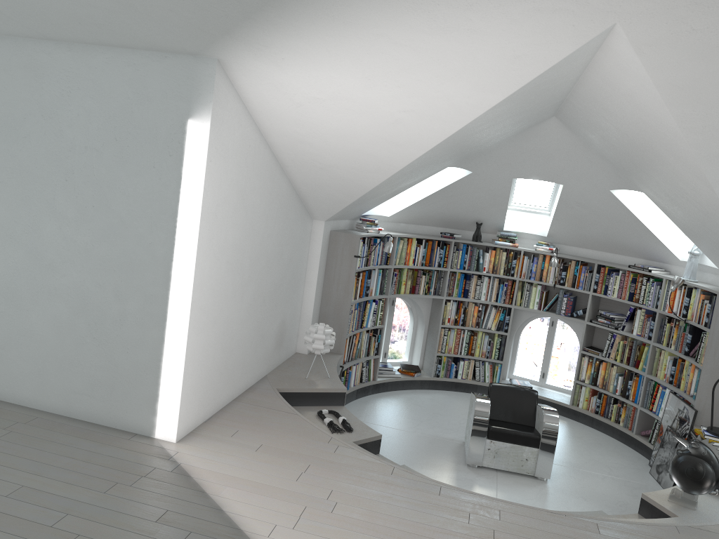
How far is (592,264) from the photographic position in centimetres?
812

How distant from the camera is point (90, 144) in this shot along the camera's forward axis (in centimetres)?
426

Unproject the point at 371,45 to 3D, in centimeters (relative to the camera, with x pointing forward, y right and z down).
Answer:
(353, 7, -116)

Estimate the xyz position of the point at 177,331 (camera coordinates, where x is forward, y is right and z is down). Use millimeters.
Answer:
(4228, -1233, 549)

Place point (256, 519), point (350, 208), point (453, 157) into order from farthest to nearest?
1. point (350, 208)
2. point (453, 157)
3. point (256, 519)

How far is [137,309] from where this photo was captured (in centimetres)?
428

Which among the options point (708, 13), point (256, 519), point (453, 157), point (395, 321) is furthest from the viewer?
point (395, 321)

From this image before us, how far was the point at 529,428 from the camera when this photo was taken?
6.31 m

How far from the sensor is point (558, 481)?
6.12 m

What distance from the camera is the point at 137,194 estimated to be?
421 centimetres

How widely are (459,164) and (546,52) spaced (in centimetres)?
351

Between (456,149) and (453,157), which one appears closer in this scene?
(456,149)

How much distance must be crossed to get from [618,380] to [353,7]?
6040 mm

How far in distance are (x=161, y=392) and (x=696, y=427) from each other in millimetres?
5127

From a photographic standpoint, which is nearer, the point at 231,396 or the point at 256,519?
the point at 256,519

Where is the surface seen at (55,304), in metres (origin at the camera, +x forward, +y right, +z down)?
(4.43, -2.16, 0.38)

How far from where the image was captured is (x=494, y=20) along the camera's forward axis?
3.11 meters

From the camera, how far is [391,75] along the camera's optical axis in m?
3.77

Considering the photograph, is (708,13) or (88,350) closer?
(708,13)

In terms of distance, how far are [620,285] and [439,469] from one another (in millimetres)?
3318

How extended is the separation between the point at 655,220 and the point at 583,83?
3.26 metres

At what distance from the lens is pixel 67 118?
428 centimetres

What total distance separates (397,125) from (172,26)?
5.21ft
